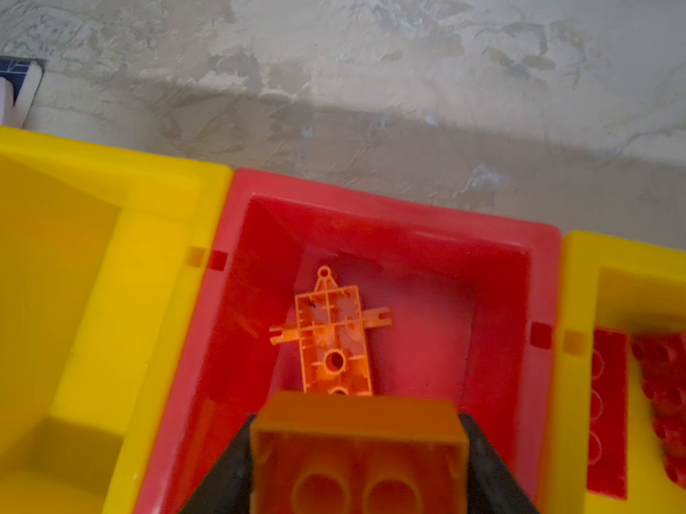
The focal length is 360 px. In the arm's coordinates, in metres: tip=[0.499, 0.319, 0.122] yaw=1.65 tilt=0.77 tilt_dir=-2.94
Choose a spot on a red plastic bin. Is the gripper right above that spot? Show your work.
Red plastic bin: at (466, 319)
Going straight down, the gripper lands at: (374, 404)
Error right in the picture ~ 0.049 m
Error up in the picture ~ 0.039 m
Picture right, in the arm's axes = (cos(yaw), sin(yaw)) = (cos(1.65), sin(1.65)) = (-0.079, 0.997)
Picture up, in the arm's axes = (-sin(yaw), cos(yaw)) = (-0.997, -0.079)
Move = error right * picture right + error up * picture up = 0.049 * (-0.079, 0.997) + 0.039 * (-0.997, -0.079) = (-0.043, 0.046) m
Target = tip + move = (0.499, 0.319) + (-0.043, 0.046) = (0.456, 0.365) m
Distance to move = sqrt((-0.043)**2 + 0.046**2) = 0.063 m
Lined up (within 0.02 m)? 0.063 >= 0.02, so no
